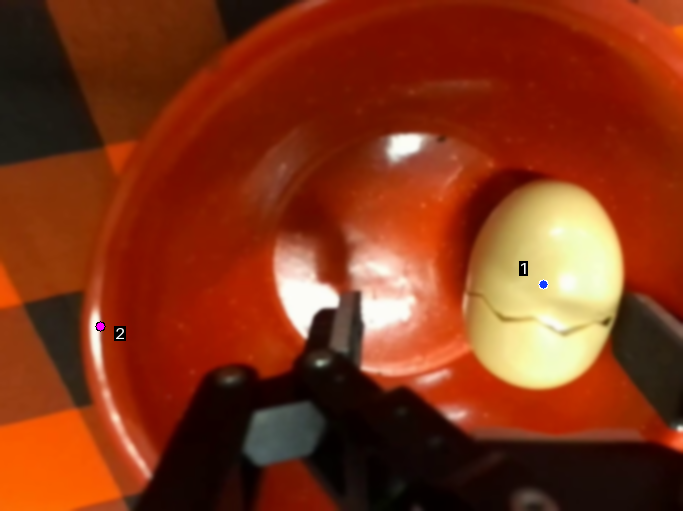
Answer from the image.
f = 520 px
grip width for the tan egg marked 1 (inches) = 1.7
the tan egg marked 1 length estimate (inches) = 2.4
